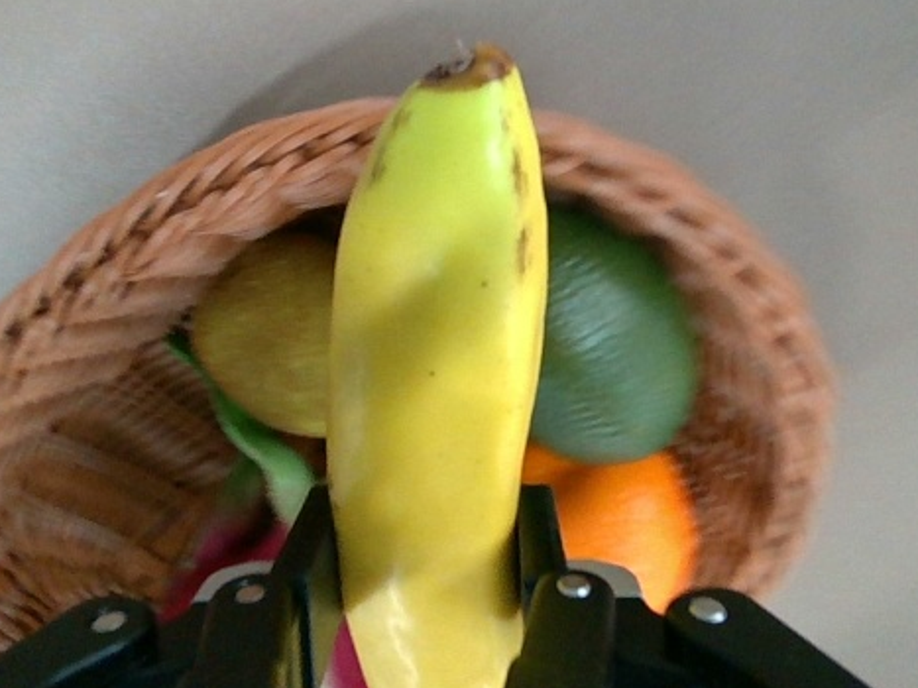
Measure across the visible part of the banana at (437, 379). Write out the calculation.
Physical size ≈ 3.7 cm
Endpoints: (332, 373), (534, 386)
Apparent size = √((534 − 332)² + (386 − 373)²) = 202 px
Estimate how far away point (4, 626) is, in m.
0.271
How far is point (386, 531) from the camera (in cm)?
13.6
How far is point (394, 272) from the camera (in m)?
0.129
